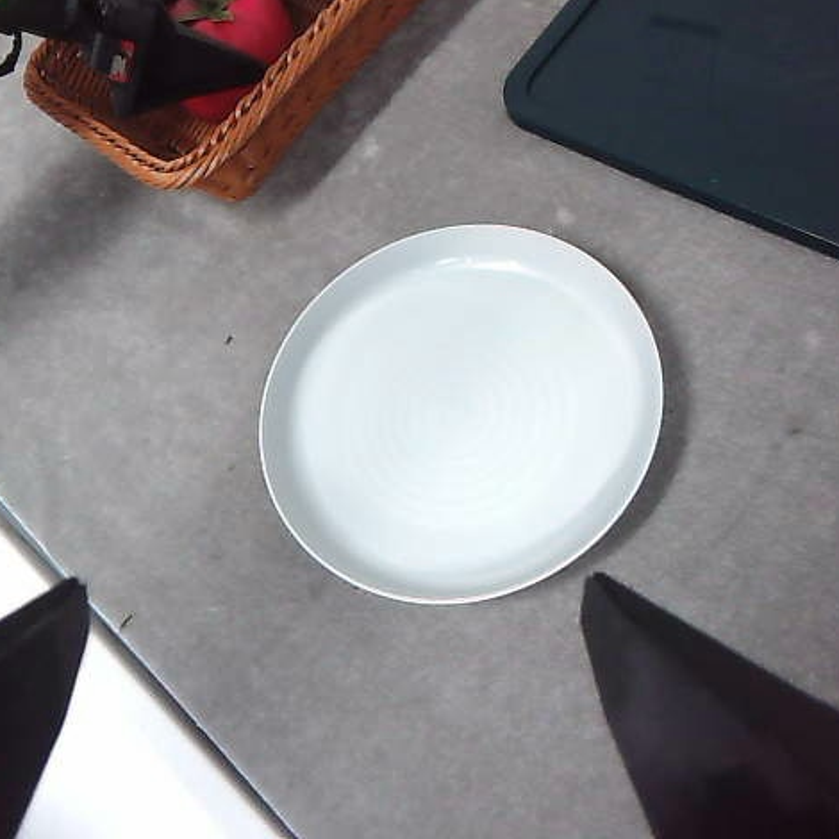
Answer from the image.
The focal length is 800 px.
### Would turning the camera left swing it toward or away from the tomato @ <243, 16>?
Toward.

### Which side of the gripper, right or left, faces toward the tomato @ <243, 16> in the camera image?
Left.

